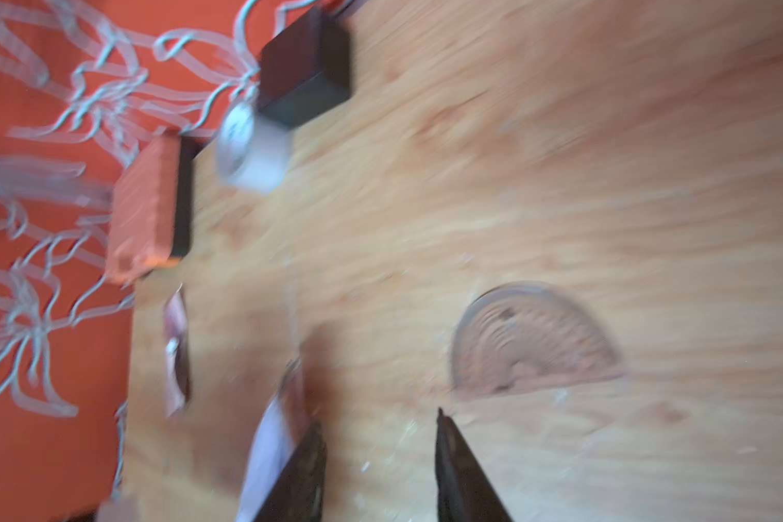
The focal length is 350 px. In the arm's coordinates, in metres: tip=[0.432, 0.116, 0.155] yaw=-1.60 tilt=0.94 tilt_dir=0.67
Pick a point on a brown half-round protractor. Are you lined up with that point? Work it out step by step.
Brown half-round protractor: pixel (534, 345)
Spot straight below the gripper: (545, 375)
Offset right in the image ≈ -0.004 m
Offset up in the image ≈ 0.015 m
Image right, in the arm's axes = (cos(yaw), sin(yaw)) = (cos(-1.60), sin(-1.60)) = (-0.029, -1.000)
Image up, in the arm's axes = (-sin(yaw), cos(yaw)) = (1.000, -0.029)
Move = offset right × image right + offset up × image up = -0.004 × (-0.029, -1.000) + 0.015 × (1.000, -0.029) = (0.015, 0.004) m
Target = tip + move = (0.432, 0.116) + (0.015, 0.004) = (0.447, 0.120) m
Distance to move = √(0.015² + 0.004²) = 0.016 m
Lined up (within 0.02 m)? 0.016 < 0.02, so yes
